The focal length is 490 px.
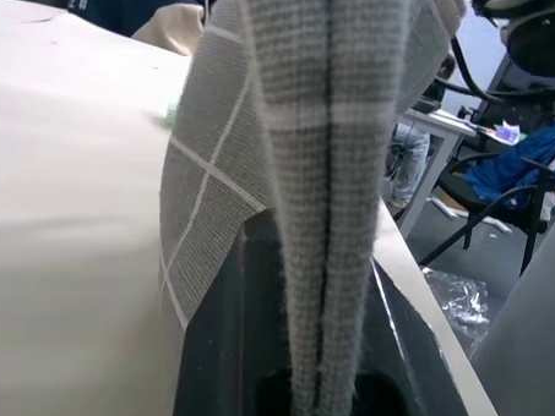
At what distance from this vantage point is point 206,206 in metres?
0.119

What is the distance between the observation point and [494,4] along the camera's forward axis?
0.281 m

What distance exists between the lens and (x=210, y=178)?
4.69 inches

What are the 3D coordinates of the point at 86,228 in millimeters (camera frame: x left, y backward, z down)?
(86, -213, 9)

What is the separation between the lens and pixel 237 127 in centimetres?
11.2

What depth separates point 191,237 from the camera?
0.124 meters

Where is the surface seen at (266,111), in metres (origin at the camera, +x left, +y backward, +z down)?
(0.001, -0.060, -0.012)

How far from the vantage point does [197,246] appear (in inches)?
4.77

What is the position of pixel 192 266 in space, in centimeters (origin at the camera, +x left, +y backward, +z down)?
(2.2, -12.3, 1.5)

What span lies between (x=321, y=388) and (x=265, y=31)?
0.044 meters

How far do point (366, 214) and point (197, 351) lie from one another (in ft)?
0.092

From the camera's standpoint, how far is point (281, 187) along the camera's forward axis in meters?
0.061

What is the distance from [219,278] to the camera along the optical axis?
7.2 centimetres

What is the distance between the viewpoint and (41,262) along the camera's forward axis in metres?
0.181
